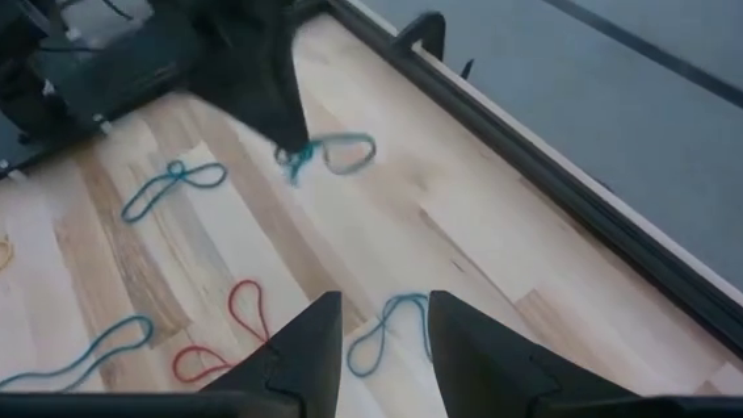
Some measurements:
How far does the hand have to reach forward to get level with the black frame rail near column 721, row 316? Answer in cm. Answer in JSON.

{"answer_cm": 17.0}

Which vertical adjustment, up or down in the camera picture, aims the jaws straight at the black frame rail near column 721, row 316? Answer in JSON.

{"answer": "down"}

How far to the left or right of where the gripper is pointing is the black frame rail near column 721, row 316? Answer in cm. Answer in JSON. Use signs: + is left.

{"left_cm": -26.1}

